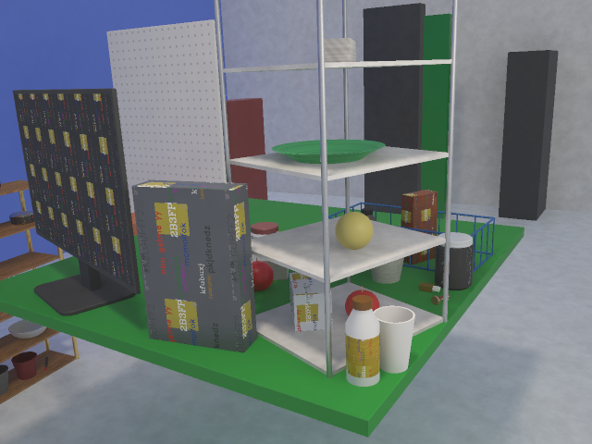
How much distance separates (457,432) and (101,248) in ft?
4.009

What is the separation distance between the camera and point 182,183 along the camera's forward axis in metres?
0.958

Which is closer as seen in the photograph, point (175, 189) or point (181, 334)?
point (175, 189)

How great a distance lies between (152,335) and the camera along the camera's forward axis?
1.027 metres

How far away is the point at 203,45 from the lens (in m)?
2.515

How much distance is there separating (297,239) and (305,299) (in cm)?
11.7

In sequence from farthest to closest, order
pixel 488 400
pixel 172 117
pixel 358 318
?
1. pixel 172 117
2. pixel 488 400
3. pixel 358 318

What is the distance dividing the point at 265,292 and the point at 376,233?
12.23 inches

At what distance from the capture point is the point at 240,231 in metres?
0.922

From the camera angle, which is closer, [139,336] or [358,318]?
[358,318]

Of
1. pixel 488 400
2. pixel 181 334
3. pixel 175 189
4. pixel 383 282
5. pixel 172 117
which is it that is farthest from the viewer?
pixel 172 117

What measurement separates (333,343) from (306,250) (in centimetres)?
17.1

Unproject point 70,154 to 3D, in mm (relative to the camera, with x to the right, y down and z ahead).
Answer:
(-467, -139, 1142)

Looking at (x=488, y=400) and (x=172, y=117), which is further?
(x=172, y=117)

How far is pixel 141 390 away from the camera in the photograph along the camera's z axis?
199.8cm

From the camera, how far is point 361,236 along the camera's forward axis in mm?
937

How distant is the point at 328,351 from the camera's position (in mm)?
862

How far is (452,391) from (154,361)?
1.266 metres

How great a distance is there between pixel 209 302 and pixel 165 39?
200.4cm

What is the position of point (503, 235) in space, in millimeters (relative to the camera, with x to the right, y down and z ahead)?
(593, 38, 1573)

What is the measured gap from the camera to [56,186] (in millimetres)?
1253

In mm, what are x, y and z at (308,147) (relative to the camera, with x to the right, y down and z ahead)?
(23, -138, 1025)

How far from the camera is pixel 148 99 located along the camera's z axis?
2781mm
